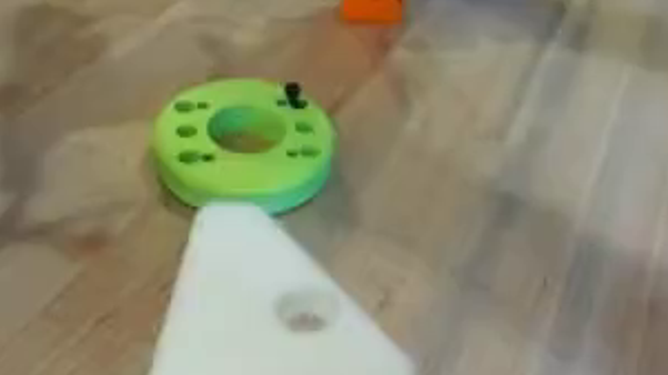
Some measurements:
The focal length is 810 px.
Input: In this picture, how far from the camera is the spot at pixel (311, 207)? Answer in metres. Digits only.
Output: 0.396
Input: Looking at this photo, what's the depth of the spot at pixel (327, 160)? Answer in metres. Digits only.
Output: 0.397
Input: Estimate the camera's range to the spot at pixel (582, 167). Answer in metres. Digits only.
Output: 0.440
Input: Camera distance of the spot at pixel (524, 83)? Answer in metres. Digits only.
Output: 0.496
